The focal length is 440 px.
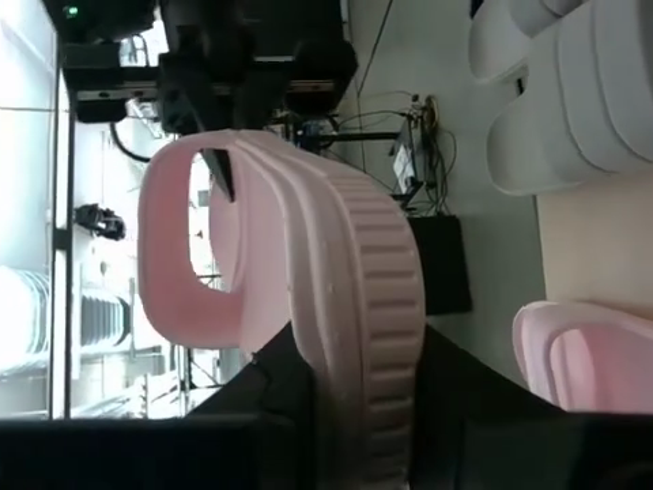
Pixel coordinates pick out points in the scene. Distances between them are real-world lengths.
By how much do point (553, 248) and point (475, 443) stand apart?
381 mm

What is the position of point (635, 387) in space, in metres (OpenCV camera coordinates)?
(0.211, 0.097, 0.305)

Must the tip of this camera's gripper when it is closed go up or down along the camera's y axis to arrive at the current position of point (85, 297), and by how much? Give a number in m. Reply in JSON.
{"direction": "down", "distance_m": 0.410}

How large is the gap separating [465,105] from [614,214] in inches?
99.84

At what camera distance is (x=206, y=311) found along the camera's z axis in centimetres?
18.1

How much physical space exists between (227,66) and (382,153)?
3.717 metres

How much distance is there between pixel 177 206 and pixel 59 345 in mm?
2760

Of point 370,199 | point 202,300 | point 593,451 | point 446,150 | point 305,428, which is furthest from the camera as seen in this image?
point 446,150

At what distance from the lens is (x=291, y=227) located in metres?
0.084

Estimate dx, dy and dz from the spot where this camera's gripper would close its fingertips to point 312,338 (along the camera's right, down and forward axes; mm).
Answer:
(-8, -4, -34)

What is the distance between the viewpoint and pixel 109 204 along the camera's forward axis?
4.801 m

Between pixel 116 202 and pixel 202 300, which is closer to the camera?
pixel 202 300

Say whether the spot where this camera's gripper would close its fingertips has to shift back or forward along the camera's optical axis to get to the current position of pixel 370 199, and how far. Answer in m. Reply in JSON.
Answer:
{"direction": "back", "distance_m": 0.023}

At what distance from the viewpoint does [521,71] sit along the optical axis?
1.299ft

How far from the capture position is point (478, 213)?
2.598 meters

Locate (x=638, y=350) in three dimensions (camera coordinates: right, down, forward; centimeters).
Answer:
(21.0, 7.1, 30.1)

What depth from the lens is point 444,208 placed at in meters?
3.090

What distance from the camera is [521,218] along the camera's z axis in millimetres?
2156

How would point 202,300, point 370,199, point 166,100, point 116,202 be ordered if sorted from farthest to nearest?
point 116,202, point 166,100, point 202,300, point 370,199

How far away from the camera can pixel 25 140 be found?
10.982 feet

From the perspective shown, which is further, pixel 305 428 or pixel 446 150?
pixel 446 150

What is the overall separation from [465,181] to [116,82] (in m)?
2.677

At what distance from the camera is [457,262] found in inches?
108.10

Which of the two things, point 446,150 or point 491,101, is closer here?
point 491,101

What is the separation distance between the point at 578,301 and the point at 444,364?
34.1 cm

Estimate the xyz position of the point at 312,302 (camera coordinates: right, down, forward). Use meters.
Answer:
(-0.003, 0.010, 0.077)

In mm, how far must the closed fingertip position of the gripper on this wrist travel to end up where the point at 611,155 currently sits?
218
